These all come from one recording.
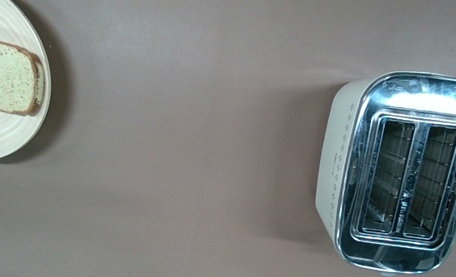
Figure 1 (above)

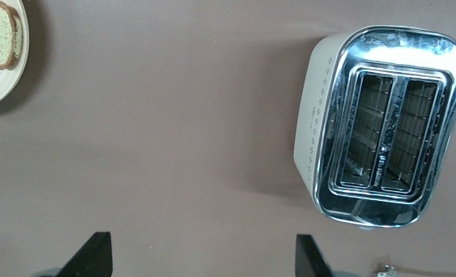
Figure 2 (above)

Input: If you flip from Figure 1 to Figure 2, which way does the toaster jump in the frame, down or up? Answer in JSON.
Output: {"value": "up"}
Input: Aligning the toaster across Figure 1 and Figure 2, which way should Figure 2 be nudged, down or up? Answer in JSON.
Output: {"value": "down"}
